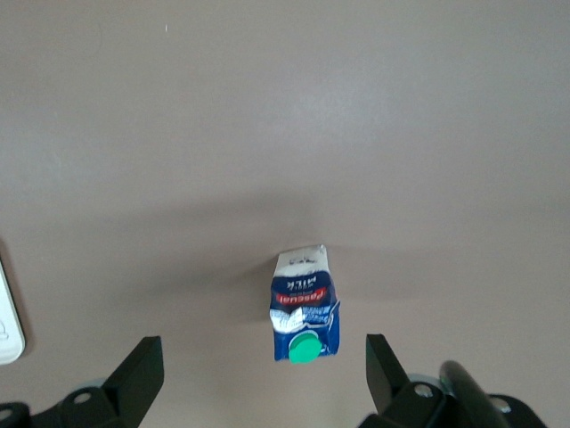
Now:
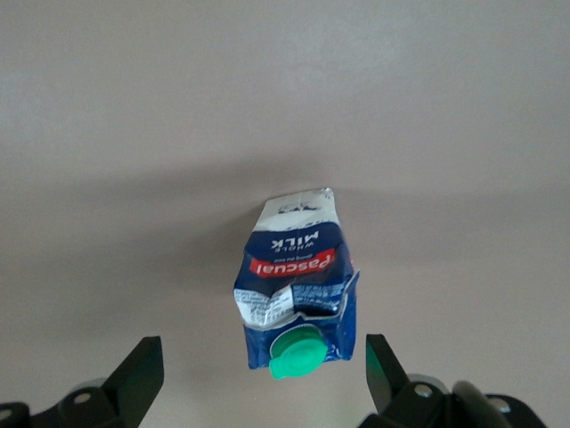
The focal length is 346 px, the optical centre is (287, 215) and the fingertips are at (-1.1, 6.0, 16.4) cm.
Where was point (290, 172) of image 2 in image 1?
[296, 234]
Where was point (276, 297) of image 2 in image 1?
[293, 313]
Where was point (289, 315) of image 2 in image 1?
[300, 324]
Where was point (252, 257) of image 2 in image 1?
[276, 292]
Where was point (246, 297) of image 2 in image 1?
[277, 313]
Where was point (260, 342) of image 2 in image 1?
[283, 341]
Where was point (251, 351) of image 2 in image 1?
[277, 347]
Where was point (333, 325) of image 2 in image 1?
[324, 332]
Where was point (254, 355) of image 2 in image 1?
[279, 349]
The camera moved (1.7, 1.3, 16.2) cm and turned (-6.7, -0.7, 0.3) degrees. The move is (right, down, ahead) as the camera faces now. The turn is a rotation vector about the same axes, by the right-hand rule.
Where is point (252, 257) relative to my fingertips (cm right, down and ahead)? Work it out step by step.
Match in image 1: (276, 292)
Lens distortion: small
Corrected for the turn = (276, 292) rotated by (6.7, 0.7, -0.3) degrees = (281, 250)
Parallax in x = 281 - 252 = 29 px
Pixels from centre = 281 - 287 = -6 px
Depth = (focal length * move right - pixels from centre * move ahead) / parallax = (346 * 1.7 - (-6) * 16.2) / 29 = (588.2 - (-97.2)) / 29 = 685.4 / 29 = 23.6 cm
Right of the camera = (x - centre x) * depth / focal length = (252 - 287) * 23.6 / 346 = -2.4 cm
Down from the camera = (y - centre y) * depth / focal length = (257 - 215) * 23.6 / 346 = 2.9 cm
Offset = (right, down, depth) - fingertips = (-2.4, 2.9, 23.6) - (-1.1, 6.0, 16.4) = (-1.3, -3.1, 7.2) cm
If I closed now, would that point be between the fingertips? no
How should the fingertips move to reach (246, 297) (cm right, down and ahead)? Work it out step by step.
Match in image 1: (277, 313)
Lens distortion: small
Corrected for the turn = (277, 313) rotated by (6.7, 0.7, -0.3) degrees = (282, 271)
Parallax in x = 282 - 246 = 36 px
Pixels from centre = 282 - 287 = -5 px
Depth = (focal length * move right - pixels from centre * move ahead) / parallax = (346 * 1.7 - (-5) * 16.2) / 36 = (588.2 - (-81)) / 36 = 669.2 / 36 = 18.6 cm
Right of the camera = (x - centre x) * depth / focal length = (246 - 287) * 18.6 / 346 = -2.2 cm
Down from the camera = (y - centre y) * depth / focal length = (297 - 215) * 18.6 / 346 = 4.4 cm
Offset = (right, down, depth) - fingertips = (-2.2, 4.4, 18.6) - (-1.1, 6.0, 16.4) = (-1.1, -1.6, 2.2) cm
If I closed now, would that point be between the fingertips? no
